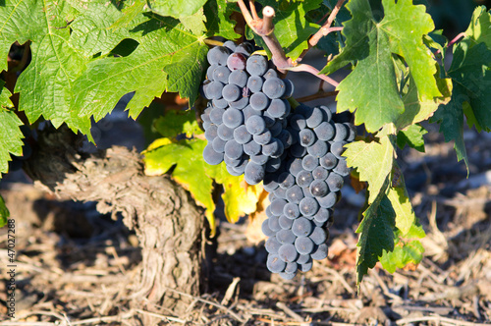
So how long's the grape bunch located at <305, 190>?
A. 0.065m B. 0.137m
B. 0.137m
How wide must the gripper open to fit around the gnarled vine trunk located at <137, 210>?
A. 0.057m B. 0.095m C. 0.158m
A. 0.057m
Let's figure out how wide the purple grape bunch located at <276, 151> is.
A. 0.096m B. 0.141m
A. 0.096m
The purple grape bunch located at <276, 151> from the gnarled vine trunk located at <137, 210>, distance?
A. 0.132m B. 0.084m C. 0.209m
C. 0.209m
